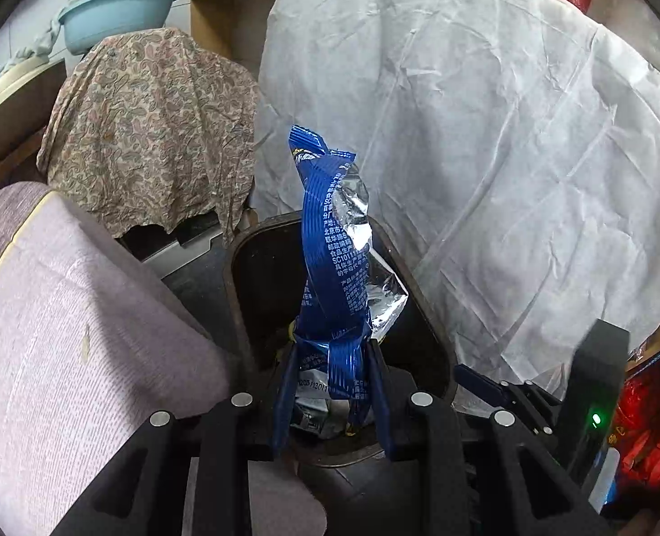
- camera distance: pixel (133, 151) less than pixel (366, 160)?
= No.
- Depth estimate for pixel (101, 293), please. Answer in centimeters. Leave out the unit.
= 11.0
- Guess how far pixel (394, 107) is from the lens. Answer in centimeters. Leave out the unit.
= 29.4
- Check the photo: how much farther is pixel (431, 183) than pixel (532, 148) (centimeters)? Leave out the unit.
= 11.3
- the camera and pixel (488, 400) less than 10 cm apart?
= No.
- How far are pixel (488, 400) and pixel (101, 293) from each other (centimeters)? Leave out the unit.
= 27.6
